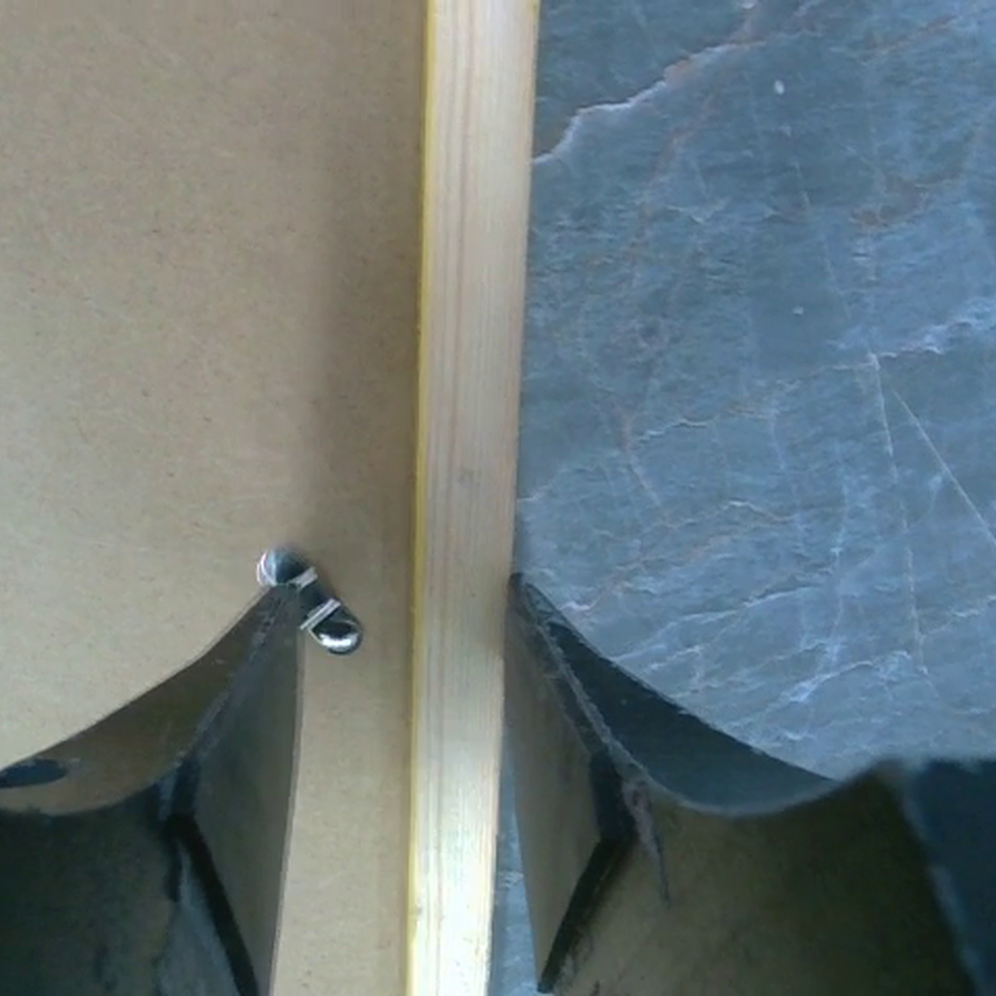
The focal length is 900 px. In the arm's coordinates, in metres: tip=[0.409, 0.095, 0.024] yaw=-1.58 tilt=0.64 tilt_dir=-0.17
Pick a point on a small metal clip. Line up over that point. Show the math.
Small metal clip: at (328, 621)
Spot straight below the gripper: (395, 575)
Offset right in the picture ≈ -0.012 m
Offset up in the picture ≈ -0.008 m
Picture right, in the arm's axes = (cos(yaw), sin(yaw)) = (cos(-1.58), sin(-1.58)) = (-0.009, -1.000)
Picture up, in the arm's axes = (-sin(yaw), cos(yaw)) = (1.000, -0.009)
Move = offset right × picture right + offset up × picture up = -0.012 × (-0.009, -1.000) + (-0.008) × (1.000, -0.009) = (-0.008, 0.012) m
New position = tip + move = (0.409, 0.095) + (-0.008, 0.012) = (0.401, 0.107) m
Distance to move = √((-0.008)² + 0.012²) = 0.014 m
Lined up before moving (within 0.02 m)? 0.014 < 0.02, so yes
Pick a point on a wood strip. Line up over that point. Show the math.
Wood strip: at (451, 445)
Spot straight below the gripper: (395, 575)
Offset right in the picture ≈ 0.009 m
Offset up in the picture ≈ 0.025 m
Picture right, in the arm's axes = (cos(yaw), sin(yaw)) = (cos(-1.58), sin(-1.58)) = (-0.009, -1.000)
Picture up, in the arm's axes = (-sin(yaw), cos(yaw)) = (1.000, -0.009)
Move = offset right × picture right + offset up × picture up = 0.009 × (-0.009, -1.000) + 0.025 × (1.000, -0.009) = (0.025, -0.009) m
New position = tip + move = (0.409, 0.095) + (0.025, -0.009) = (0.434, 0.086) m
Distance to move = √(0.025² + (-0.009)²) = 0.027 m
Lined up before moving (within 0.02 m)? 0.027 ≥ 0.02, so no
